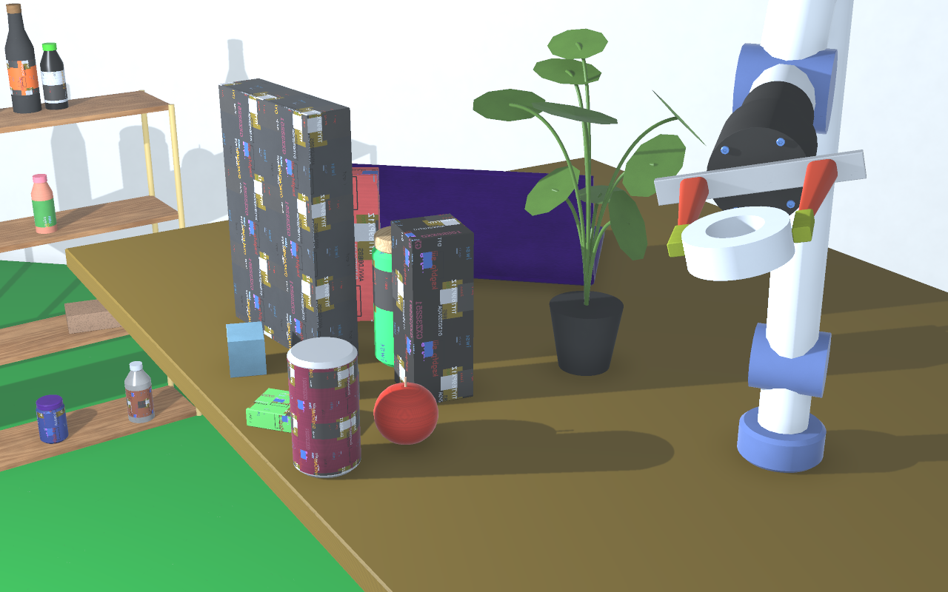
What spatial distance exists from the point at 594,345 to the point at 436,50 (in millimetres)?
2357

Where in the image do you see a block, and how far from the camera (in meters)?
[246,349], 1.354 meters

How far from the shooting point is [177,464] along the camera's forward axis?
2.81 metres

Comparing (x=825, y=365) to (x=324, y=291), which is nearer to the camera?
(x=825, y=365)

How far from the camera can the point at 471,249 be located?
125.7 centimetres

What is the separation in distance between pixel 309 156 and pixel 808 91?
1.944 feet

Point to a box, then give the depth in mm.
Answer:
(289, 211), 1353 mm

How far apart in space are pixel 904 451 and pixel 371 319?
64.6 centimetres

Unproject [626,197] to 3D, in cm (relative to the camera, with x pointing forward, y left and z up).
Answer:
(127.1, -16.0, 10.4)

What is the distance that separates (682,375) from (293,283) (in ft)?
1.49

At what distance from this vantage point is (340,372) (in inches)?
44.14

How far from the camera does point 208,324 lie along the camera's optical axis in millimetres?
1503

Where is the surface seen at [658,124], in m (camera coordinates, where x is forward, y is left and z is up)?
(1.335, -0.203, 0.189)

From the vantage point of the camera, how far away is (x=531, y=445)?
4.005 ft

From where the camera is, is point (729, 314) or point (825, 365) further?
point (729, 314)

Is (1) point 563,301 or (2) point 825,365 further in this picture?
(1) point 563,301

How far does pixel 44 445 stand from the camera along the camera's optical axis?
9.407 feet

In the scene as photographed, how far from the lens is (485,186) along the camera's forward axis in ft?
4.92

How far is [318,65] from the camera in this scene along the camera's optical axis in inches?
143.20
